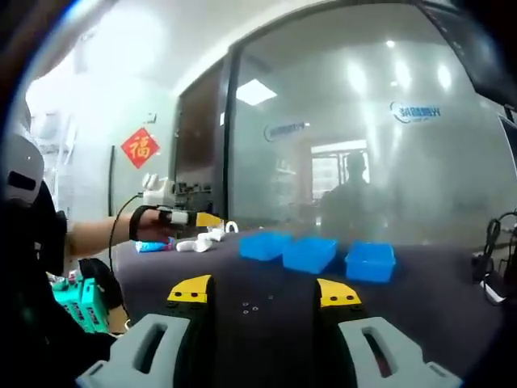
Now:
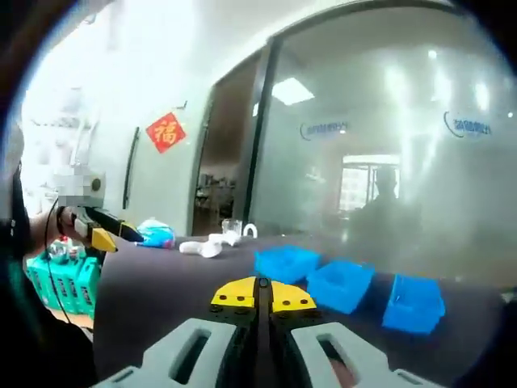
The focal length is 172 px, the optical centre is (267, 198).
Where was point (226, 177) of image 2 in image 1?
[199, 182]
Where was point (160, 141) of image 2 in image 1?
[135, 157]
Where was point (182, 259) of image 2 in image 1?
[181, 255]
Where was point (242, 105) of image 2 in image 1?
[209, 112]
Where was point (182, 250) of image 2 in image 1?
[179, 249]
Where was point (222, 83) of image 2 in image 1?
[188, 93]
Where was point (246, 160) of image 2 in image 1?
[220, 164]
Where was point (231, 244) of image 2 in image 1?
[218, 239]
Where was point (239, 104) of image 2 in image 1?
[206, 111]
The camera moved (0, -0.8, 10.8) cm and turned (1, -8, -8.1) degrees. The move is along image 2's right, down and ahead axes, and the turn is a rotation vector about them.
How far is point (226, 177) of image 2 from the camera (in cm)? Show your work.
Match in image 1: (199, 182)
Lens distortion: small
With the camera's turn undone = (199, 182) rotated by (-1, 8, 8.1) degrees = (228, 178)
Parallax in x = 228 - 226 = 2 px, too small to triangulate
Estimated depth ≈ 135.9 cm
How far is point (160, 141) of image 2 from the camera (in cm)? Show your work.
Match in image 1: (135, 157)
Lens distortion: too large to triangulate
Estimated depth ≈ 138.6 cm
